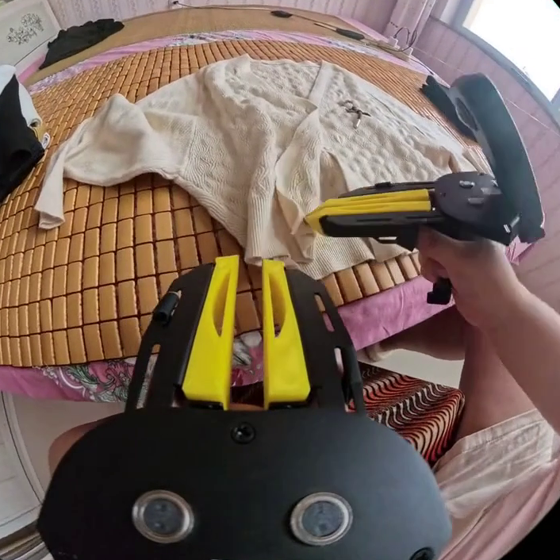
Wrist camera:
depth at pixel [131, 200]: 26.1 centimeters
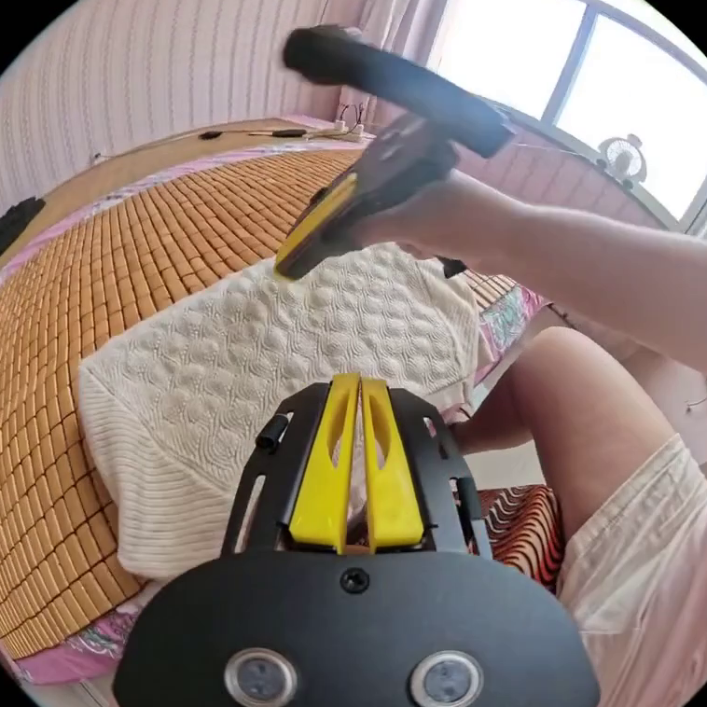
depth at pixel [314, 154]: 83.2 centimeters
